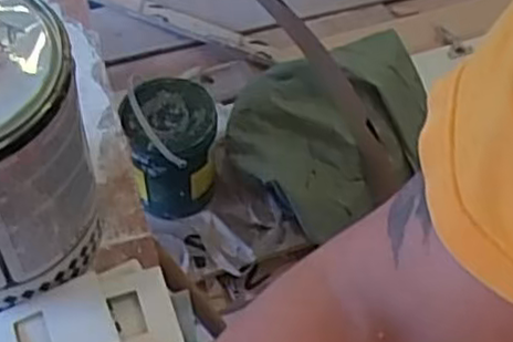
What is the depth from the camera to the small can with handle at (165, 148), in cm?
138.5
